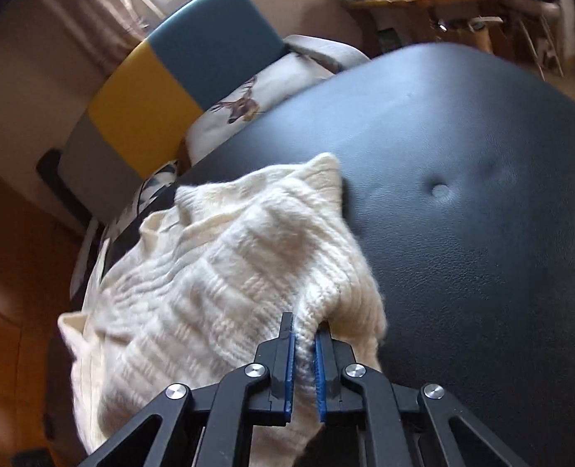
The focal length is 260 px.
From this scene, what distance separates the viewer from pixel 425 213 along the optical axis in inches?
6.86

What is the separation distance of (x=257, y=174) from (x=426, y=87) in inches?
9.50

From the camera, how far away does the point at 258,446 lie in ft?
0.395

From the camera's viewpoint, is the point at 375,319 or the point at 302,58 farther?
the point at 302,58

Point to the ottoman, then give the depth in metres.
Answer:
(488, 232), 0.140 metres

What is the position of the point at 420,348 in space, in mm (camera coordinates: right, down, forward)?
(82, 70, 130)

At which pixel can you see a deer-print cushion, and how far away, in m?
(243,102), 0.671 m

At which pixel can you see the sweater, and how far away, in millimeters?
[218,285], 161 millimeters

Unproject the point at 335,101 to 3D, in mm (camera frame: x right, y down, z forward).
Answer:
(65, -188, 323)

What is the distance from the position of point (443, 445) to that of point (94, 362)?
435 millimetres

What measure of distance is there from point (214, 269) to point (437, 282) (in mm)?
151

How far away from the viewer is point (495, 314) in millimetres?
113

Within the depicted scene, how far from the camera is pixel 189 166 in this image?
914 millimetres

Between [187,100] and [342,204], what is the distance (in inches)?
33.14

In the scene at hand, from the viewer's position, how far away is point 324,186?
19.8 centimetres

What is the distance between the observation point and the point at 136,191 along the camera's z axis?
2.838 ft

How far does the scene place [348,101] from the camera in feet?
1.007

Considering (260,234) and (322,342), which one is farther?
(260,234)

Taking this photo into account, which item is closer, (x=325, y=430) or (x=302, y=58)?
(x=325, y=430)

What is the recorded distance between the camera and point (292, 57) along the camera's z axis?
67.3 cm
